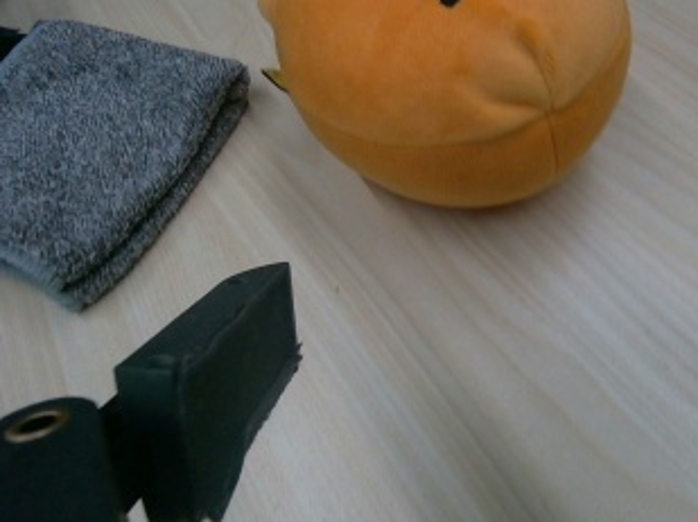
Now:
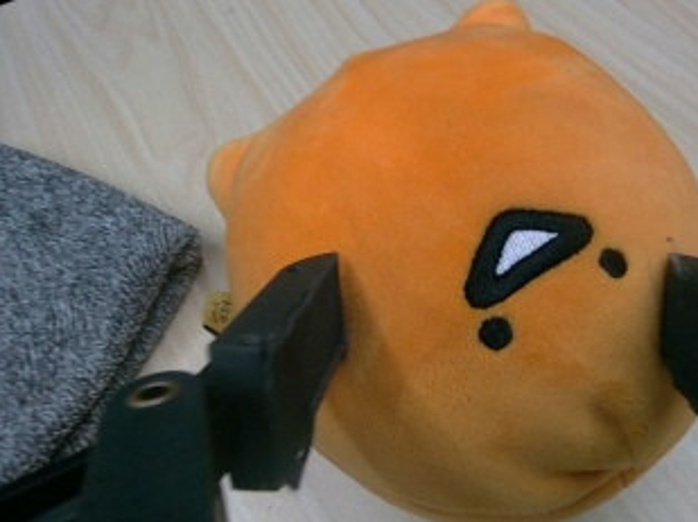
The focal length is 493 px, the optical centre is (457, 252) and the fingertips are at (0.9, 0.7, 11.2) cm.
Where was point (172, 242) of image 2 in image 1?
[229, 70]
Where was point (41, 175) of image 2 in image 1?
[123, 39]
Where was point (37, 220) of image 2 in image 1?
[121, 71]
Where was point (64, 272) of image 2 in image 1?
[145, 103]
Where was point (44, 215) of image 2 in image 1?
[127, 67]
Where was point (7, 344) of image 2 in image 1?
[109, 146]
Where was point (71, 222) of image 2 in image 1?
[148, 68]
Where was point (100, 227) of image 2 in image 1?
[173, 64]
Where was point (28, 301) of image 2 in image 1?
[120, 121]
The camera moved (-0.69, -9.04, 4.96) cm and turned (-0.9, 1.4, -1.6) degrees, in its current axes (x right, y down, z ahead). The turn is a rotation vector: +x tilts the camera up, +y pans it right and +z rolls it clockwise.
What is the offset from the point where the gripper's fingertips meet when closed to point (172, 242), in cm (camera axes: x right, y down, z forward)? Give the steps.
Same point in image 1: (229, 70)
Lens distortion: small
Without the rotation = (229, 70) rotated by (0.9, -1.4, 1.6) degrees = (218, 52)
Parallax in y = 52 - 242 = -190 px
Pixels from centre = 52 - 252 = -200 px
Depth = (focal length * move down - pixels from centre * move ahead) / parallax = (493 * (-9.04) - (-200) * 4.96) / (-190) = (-4456.72 - (-992)) / (-190) = -3464.72 / (-190) = 18.2 cm
Right of the camera = (x - centre x) * depth / focal length = (172 - 457) * 18.2 / 493 = -10.5 cm
Down from the camera = (y - centre y) * depth / focal length = (242 - 252) * 18.2 / 493 = -0.4 cm
Offset = (right, down, depth) - fingertips = (-10.5, -0.4, 18.2) - (0.9, 0.7, 11.2) = (-11.4, -1.1, 7.0) cm
Between the fingers? no
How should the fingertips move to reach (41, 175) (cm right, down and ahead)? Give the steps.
Same point in image 1: (123, 39)
Lens distortion: small
Without the rotation = (123, 39) rotated by (0.9, -1.4, 1.6) degrees = (109, 16)
Parallax in y = 16 - 175 = -159 px
Pixels from centre = 16 - 252 = -236 px
Depth = (focal length * move down - pixels from centre * move ahead) / parallax = (493 * (-9.04) - (-236) * 4.96) / (-159) = (-4456.72 - (-1170.56)) / (-159) = -3286.16 / (-159) = 20.7 cm
Right of the camera ≈ -17.7 cm
Down from the camera ≈ -3.3 cm
Offset = (right, down, depth) - fingertips = (-17.7, -3.3, 20.7) - (0.9, 0.7, 11.2) = (-18.6, -4.0, 9.5) cm
Between the fingers? no
